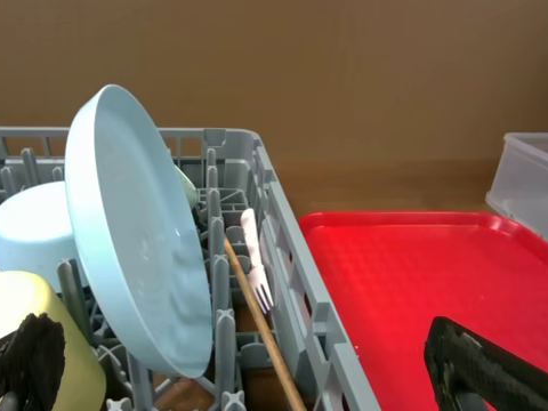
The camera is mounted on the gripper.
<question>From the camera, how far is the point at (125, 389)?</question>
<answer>25 cm</answer>
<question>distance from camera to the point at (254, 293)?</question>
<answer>32 cm</answer>
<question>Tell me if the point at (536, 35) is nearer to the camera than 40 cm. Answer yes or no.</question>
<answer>no</answer>
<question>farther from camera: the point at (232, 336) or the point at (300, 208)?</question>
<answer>the point at (300, 208)</answer>
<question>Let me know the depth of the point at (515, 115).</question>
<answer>72 cm</answer>
